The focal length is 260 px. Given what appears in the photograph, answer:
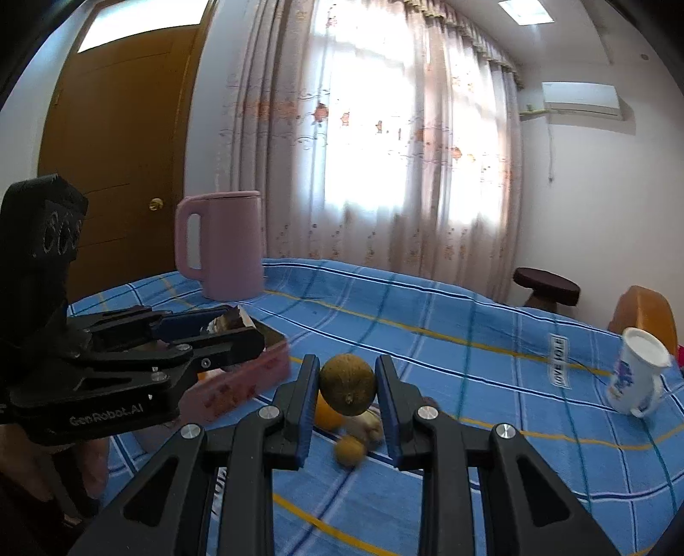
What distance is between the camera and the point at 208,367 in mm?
110

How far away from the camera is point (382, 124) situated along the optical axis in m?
1.15

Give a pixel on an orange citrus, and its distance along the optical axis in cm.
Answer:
[327, 416], 21.4 cm

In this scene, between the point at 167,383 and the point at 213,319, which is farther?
the point at 213,319

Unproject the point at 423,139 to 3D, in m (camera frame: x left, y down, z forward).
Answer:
(-0.437, -0.860, 1.224)

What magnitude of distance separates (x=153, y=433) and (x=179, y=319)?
0.381ft

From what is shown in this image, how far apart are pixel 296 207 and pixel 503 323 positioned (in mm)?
978

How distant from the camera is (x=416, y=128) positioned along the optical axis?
47.69 inches

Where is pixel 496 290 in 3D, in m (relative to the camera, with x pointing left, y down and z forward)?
(-1.377, -0.036, 2.105)

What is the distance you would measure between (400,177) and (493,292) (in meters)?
1.42

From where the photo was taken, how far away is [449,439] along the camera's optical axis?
64mm

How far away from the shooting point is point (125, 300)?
39.4 cm

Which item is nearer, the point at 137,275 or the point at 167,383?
the point at 167,383

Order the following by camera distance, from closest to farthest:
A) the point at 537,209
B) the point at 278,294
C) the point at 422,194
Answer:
the point at 278,294, the point at 422,194, the point at 537,209

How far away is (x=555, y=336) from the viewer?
30.6 cm

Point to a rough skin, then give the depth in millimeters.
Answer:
(347, 385), 107 millimeters

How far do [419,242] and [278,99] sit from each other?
106.3 cm

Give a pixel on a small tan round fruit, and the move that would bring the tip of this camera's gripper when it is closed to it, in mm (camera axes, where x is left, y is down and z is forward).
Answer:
(349, 452), offset (-3, 86, 49)

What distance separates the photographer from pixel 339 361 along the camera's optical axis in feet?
0.37

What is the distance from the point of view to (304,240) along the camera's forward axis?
1.18m
